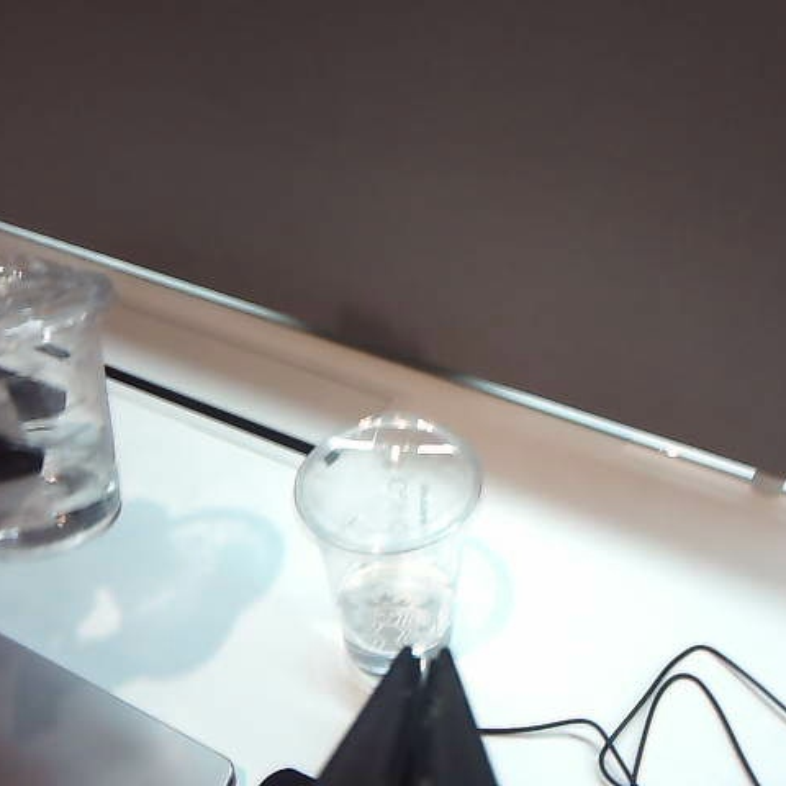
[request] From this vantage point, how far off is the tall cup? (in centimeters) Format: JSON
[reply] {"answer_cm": 36.2}
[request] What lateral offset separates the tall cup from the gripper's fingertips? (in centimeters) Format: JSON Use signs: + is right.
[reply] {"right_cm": -5.0}
